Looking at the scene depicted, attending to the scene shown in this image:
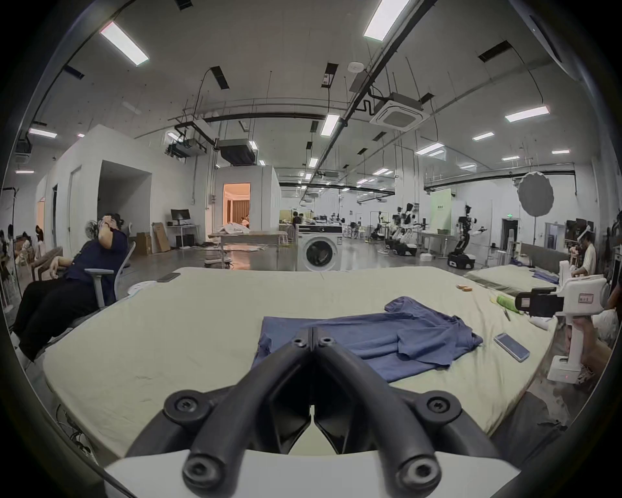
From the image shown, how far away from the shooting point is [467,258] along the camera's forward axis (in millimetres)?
3264

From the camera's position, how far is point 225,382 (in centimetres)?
29.4

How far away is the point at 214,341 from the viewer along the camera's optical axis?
421mm

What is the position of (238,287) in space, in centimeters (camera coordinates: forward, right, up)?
(84.3, -35.5, -18.8)

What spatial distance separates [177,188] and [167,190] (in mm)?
563

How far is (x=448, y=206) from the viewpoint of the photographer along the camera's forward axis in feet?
14.47

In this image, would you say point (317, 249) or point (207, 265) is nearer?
point (317, 249)

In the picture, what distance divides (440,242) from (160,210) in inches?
357.52

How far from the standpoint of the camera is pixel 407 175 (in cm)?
663.6

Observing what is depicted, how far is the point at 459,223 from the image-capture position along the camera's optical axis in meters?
3.60

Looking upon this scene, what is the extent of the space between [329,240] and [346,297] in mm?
1621

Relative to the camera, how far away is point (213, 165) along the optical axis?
5999mm

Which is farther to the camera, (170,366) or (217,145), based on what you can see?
(217,145)

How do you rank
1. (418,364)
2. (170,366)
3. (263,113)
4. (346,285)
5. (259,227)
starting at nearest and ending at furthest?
(170,366)
(418,364)
(346,285)
(263,113)
(259,227)

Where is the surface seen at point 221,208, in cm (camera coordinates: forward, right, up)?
(668.8, -362.6, 164.5)

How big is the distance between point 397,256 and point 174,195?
24.148 feet

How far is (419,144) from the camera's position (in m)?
6.53

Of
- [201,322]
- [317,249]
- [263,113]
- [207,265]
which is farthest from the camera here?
[263,113]

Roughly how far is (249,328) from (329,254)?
79.37 inches

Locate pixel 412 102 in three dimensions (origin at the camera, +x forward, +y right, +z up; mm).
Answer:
(2609, 2088, 3049)

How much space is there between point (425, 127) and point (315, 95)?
16.357 ft

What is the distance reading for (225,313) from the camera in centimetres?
58.9

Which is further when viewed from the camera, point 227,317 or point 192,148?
point 192,148
